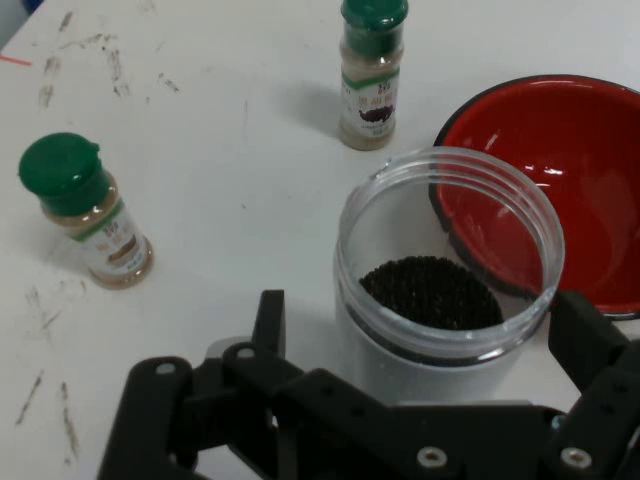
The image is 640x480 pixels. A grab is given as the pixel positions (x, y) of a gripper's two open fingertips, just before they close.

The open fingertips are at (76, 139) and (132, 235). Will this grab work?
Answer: Yes

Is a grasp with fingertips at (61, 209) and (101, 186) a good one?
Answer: No

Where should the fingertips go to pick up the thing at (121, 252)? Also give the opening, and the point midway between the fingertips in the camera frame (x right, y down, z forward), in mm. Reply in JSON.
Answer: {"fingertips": [[24, 228], [136, 169]], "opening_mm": 60, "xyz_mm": [-121, -21, 309]}

